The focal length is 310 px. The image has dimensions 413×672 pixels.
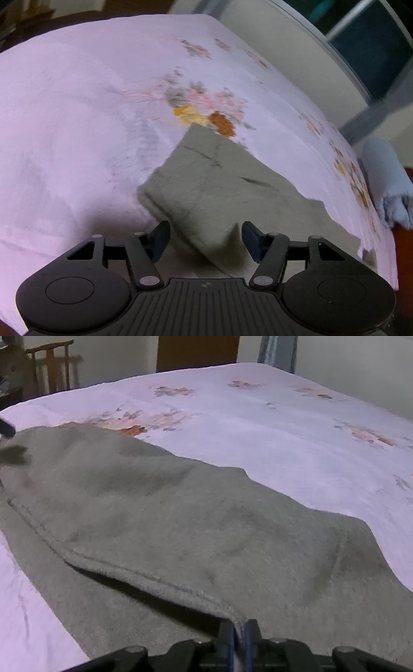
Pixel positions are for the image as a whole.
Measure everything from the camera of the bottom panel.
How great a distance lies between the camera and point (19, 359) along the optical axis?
161.7 centimetres

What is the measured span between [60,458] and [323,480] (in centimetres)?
32.8

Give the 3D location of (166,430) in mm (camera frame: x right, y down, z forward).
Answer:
(-72, -130, 536)

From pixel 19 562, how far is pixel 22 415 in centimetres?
54.9

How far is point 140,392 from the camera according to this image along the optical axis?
758mm

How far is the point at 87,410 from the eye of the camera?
2.090 feet

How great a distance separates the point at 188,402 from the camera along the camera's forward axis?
700mm

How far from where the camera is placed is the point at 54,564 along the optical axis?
8.25 inches

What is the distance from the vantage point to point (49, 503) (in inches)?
10.40

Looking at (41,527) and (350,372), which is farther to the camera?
(350,372)

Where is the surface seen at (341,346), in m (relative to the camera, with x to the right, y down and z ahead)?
(0.694, -0.898, 1.435)

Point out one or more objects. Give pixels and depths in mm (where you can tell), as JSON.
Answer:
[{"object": "bed", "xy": [329, 437], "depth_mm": 566}, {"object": "pants", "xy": [179, 529]}]

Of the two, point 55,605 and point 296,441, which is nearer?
point 55,605

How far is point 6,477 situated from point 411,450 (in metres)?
0.75

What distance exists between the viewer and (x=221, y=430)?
0.55 metres

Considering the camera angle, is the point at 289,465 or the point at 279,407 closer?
the point at 289,465

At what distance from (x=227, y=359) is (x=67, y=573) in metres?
2.04

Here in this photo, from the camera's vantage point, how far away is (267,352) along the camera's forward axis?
5.241 feet
